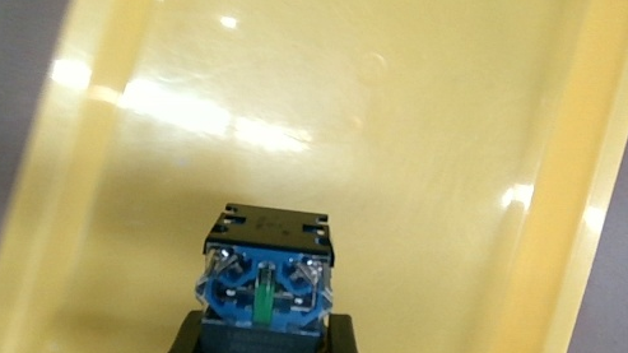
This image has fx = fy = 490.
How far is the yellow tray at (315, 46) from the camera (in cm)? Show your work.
Actual span: about 27.6 cm
Opposite edges: (33, 125), (623, 146)
Span in pixels = sqrt((623 - 33)^2 + (146 - 125)^2) = 590 px
Depth = focal length * actual span / span in pixels = 490 * 27.6 / 590 = 22.9 cm
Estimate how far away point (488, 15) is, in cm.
26.2
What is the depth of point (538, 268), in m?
0.262
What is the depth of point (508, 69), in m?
0.266
